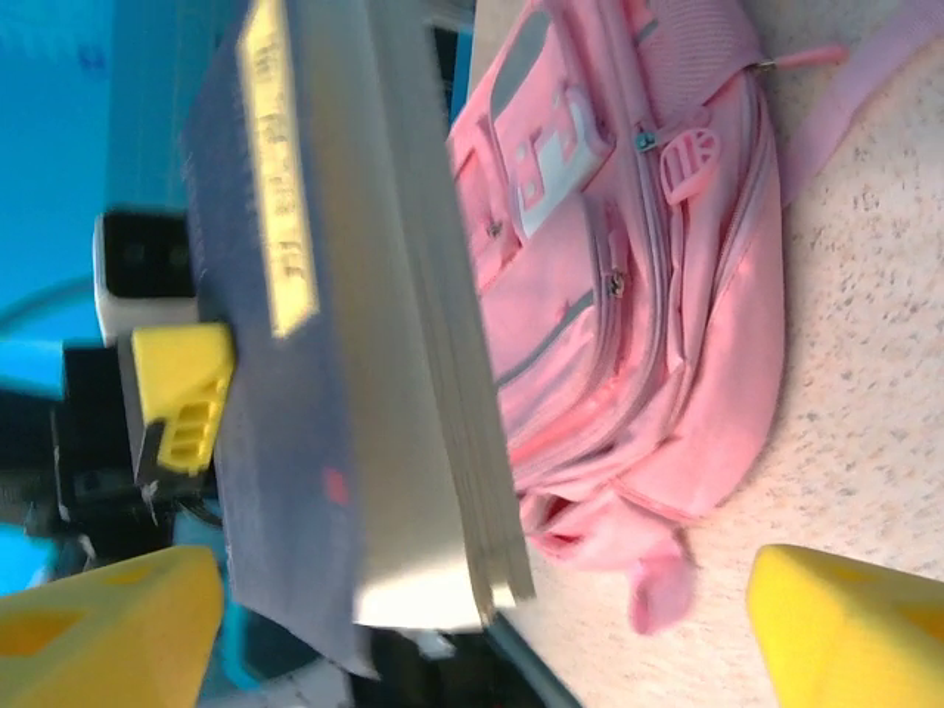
1. Suppose someone mistakenly exchanged the positions of the pink strap seen at (x=916, y=22) and the book seen at (x=369, y=500). Would the pink strap seen at (x=916, y=22) end up on the left or right of the book seen at (x=369, y=500) from this camera's view?
left
2. Does `assert z(the yellow label seen at (x=267, y=81)) <= z(the pink strap seen at (x=916, y=22))` pass, with z the distance along the camera's optical axis?
yes
3. If a robot that mixes up left and right were told to grab the one on the right in this view, which of the book seen at (x=369, y=500) or the pink strap seen at (x=916, y=22) would it grab?
the book
4. Moving straight at a fixed speed, which of the yellow label seen at (x=267, y=81) or the zip slider seen at (x=834, y=52) would take the camera more seconds to touch?
the zip slider
5. Which fits the blank to make this false, farther from or closer to: 'the zip slider seen at (x=834, y=52) is ___ the camera than the book seen at (x=369, y=500)'?
closer to
6. If the zip slider seen at (x=834, y=52) slid sideways at a constant speed, which way, left or right, would get it out of the photo later?
left
